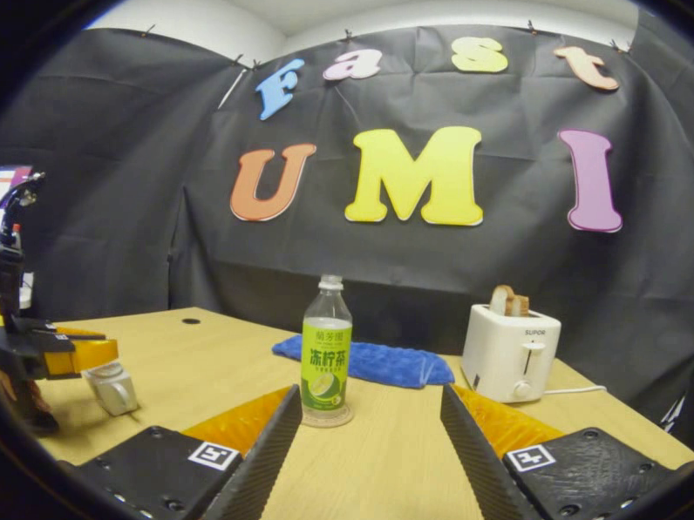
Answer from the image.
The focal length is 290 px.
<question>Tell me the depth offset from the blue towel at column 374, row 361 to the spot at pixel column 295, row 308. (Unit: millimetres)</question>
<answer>245</answer>
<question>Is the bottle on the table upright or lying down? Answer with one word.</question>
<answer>Upright</answer>
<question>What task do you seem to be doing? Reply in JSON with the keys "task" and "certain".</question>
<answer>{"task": "possibly reaching for the bottle between the gripper jaws", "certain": false}</answer>
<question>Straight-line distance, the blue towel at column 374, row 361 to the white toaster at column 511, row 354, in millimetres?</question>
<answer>271</answer>
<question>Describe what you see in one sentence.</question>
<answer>A gripper's two jaws reach over a light wooden table holding a green-labelled bottle, a blue towel, a white toaster with bread in it and a white mug beside another gripper, with colourful letters spelling 'Fast UMI' on a black backdrop.</answer>
